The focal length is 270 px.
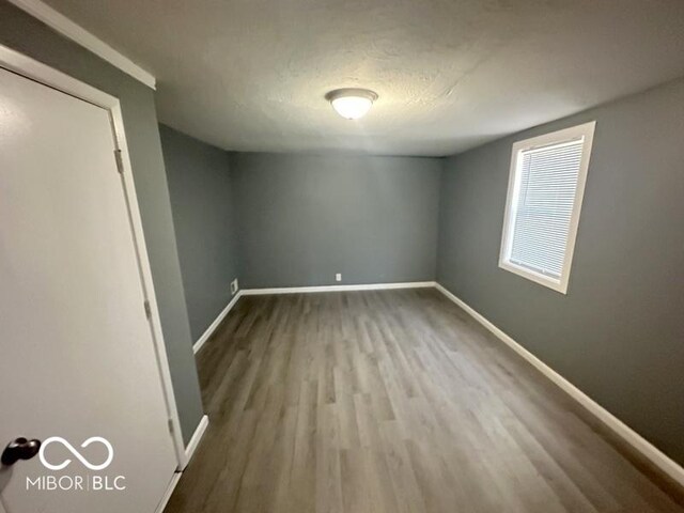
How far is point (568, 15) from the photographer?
0.94 m

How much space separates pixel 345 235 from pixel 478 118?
2734 mm

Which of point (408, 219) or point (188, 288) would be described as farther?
point (408, 219)

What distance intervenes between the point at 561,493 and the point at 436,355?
140 centimetres

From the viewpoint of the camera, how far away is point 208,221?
3.39 meters

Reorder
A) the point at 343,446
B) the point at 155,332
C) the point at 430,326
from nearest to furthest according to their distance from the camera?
the point at 155,332 → the point at 343,446 → the point at 430,326

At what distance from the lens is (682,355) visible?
1.57 meters

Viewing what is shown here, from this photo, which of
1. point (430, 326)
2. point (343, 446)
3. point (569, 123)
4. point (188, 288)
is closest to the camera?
point (343, 446)

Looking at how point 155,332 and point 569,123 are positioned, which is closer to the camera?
point 155,332

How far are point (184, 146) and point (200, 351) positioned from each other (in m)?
2.19

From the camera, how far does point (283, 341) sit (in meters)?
3.19

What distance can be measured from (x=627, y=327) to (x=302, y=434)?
7.73ft

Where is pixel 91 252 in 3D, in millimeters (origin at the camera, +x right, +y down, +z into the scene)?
(-993, -15, 1075)

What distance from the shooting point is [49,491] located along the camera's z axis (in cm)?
88

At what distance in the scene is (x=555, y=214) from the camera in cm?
245

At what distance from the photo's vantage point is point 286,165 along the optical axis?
4273mm

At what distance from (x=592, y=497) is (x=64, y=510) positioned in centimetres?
246

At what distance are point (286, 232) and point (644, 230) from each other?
13.1 ft

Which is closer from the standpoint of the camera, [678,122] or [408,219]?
[678,122]

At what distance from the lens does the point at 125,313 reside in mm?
1260

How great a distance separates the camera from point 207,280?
3.32 m

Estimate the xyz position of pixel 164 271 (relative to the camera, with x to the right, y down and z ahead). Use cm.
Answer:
(-104, 9, 159)

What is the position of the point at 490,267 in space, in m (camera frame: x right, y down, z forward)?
(1.85, 0.14, 3.39)
